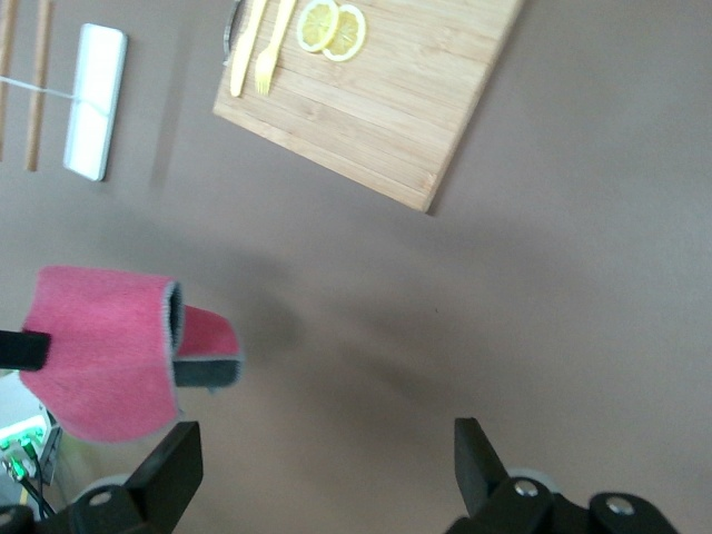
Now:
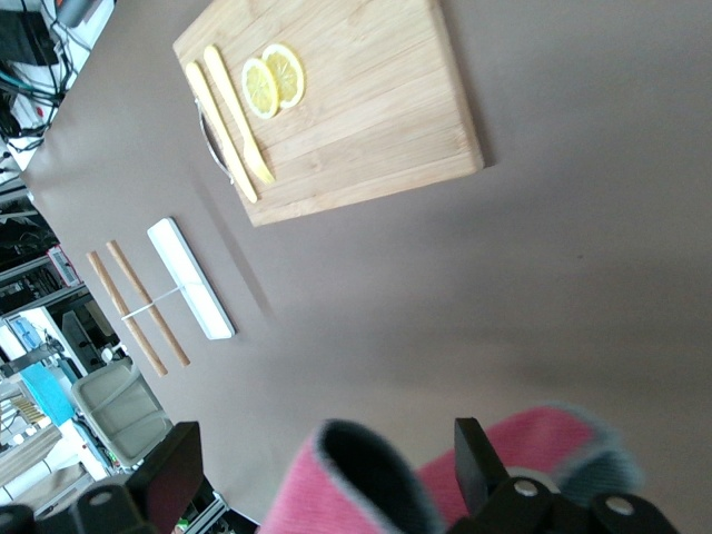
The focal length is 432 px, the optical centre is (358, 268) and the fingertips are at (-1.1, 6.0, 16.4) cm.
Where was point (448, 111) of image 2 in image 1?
[434, 160]
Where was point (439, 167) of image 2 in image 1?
[399, 189]
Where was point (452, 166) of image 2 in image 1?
[407, 195]
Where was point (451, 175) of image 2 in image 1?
[402, 199]
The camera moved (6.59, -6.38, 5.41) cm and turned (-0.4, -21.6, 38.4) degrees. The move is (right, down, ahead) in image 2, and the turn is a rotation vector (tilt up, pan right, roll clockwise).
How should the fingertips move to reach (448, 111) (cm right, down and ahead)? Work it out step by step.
In image 1: (434, 160)
Lens distortion: small
With the camera's turn undone = (434, 160) rotated by (0.4, 21.6, -38.4) degrees = (508, 62)
Shift in x = 508 - 448 = 60 px
Pixels from centre = 508 - 358 = 150 px
Depth = (focal length · move right - pixels from centre · move ahead) / shift = (432 · 6.59 - 150 · 5.41) / 60 = (2846.88 - 811.5) / 60 = 2035.38 / 60 = 33.9 cm
Right of the camera = (x - centre x) · depth / focal length = (448 - 358) · 33.9 / 432 = 7.1 cm
Down from the camera = (y - centre y) · depth / focal length = (111 - 268) · 33.9 / 432 = -12.3 cm
Offset = (right, down, depth) - fingertips = (7.1, -12.3, 33.9) - (-1.1, 6.0, 16.4) = (8.2, -18.3, 17.5) cm
Would the fingertips close on that exact spot? no
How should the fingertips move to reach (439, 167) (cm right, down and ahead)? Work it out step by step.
In image 1: (399, 189)
Lens distortion: small
With the camera's turn undone = (399, 189) rotated by (0.4, 21.6, -38.4) degrees = (497, 114)
Shift in x = 497 - 439 = 58 px
Pixels from centre = 497 - 358 = 139 px
Depth = (focal length · move right - pixels from centre · move ahead) / shift = (432 · 6.59 - 139 · 5.41) / 58 = (2846.88 - 751.99) / 58 = 2094.89 / 58 = 36.1 cm
Right of the camera = (x - centre x) · depth / focal length = (439 - 358) · 36.1 / 432 = 6.8 cm
Down from the camera = (y - centre y) · depth / focal length = (167 - 268) · 36.1 / 432 = -8.4 cm
Offset = (right, down, depth) - fingertips = (6.8, -8.4, 36.1) - (-1.1, 6.0, 16.4) = (7.9, -14.4, 19.7) cm
Would the fingertips close on that exact spot? no
